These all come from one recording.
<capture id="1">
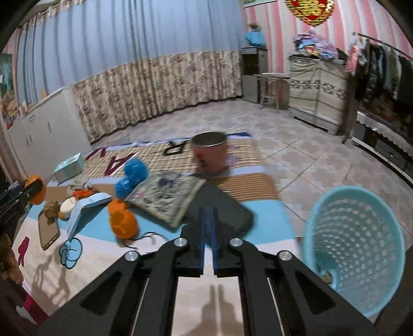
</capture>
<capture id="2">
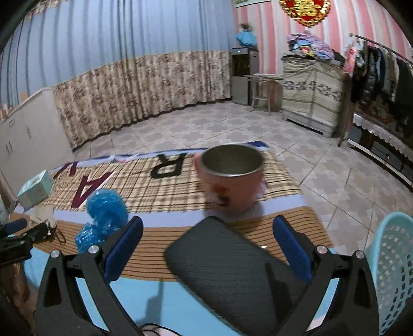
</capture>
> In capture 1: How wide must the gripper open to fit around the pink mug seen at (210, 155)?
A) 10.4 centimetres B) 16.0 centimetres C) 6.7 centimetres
C
